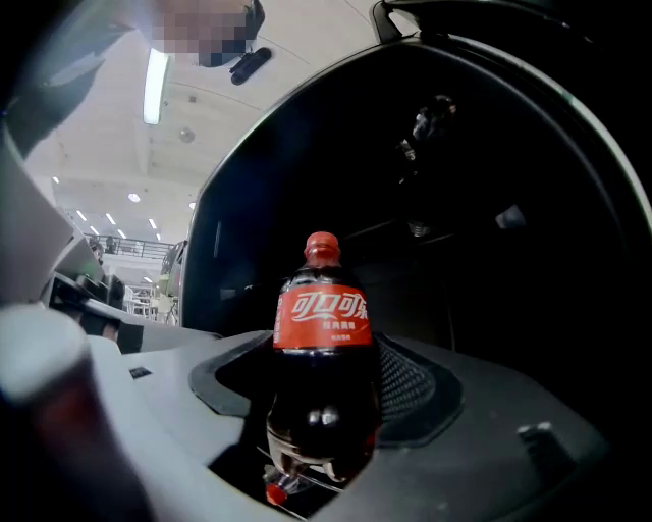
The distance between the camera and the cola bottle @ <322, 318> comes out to 80 mm.
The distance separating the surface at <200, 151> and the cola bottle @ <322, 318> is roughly 2722 mm.
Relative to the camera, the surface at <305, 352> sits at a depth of 72 mm.
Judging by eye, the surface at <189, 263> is 185 mm from the camera.
